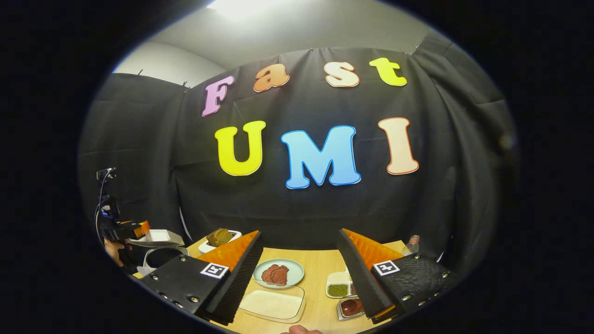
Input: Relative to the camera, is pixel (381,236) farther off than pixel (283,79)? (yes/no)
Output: no
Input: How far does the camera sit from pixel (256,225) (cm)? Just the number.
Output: 71.1
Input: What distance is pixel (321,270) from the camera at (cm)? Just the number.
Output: 45.6
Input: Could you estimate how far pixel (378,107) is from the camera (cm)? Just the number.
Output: 59.5
